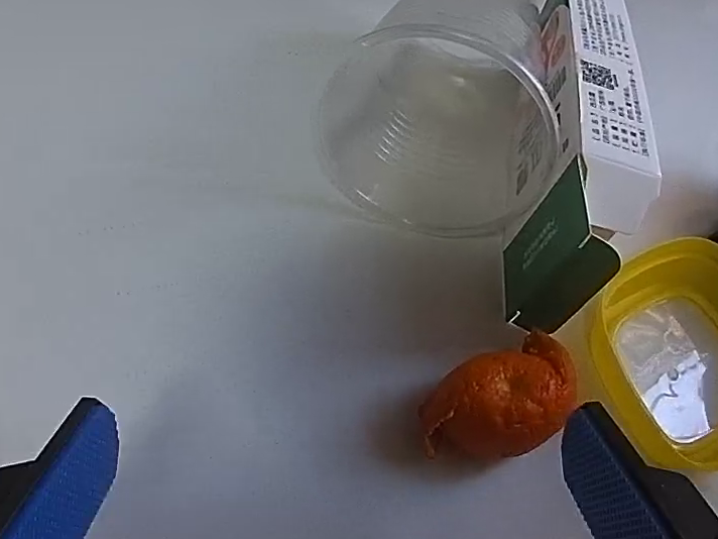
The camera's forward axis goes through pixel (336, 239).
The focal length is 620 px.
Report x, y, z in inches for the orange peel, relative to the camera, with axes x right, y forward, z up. (1.5, 5.5, -1.5)
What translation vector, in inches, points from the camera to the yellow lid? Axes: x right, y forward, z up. (4.6, 6.9, -1.5)
